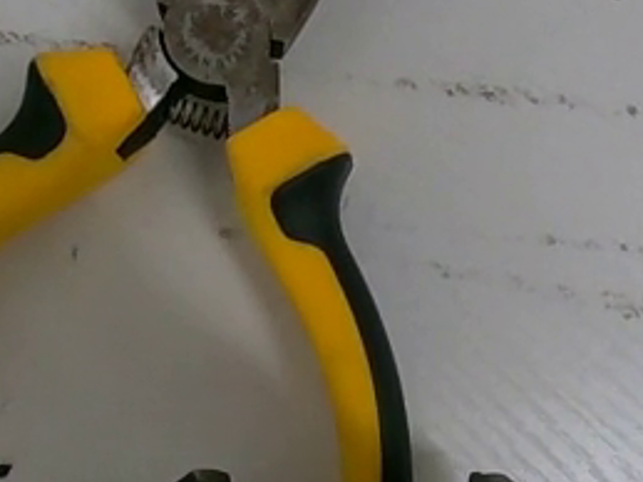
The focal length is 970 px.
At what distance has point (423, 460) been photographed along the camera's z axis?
0.502ft

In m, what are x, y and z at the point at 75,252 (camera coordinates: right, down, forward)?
(-0.038, 0.002, 0.156)

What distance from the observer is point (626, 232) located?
0.160 m

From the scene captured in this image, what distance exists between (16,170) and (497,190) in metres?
0.074

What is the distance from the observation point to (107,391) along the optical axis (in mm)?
153

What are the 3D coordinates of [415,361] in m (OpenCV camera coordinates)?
(0.015, 0.019, 0.155)

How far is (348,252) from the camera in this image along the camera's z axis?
152mm

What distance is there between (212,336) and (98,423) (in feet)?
0.073

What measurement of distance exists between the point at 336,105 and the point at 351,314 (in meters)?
0.035

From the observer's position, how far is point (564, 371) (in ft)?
0.511

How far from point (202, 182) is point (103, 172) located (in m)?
0.016

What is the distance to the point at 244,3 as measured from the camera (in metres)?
0.149

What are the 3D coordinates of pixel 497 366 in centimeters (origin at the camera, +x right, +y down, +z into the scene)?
(2.9, 2.0, 15.6)

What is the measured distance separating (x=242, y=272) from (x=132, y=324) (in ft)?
0.062

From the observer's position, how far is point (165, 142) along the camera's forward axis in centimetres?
15.9

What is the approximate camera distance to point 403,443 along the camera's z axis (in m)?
0.147

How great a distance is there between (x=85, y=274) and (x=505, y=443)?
72 millimetres

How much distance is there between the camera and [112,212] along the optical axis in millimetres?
157
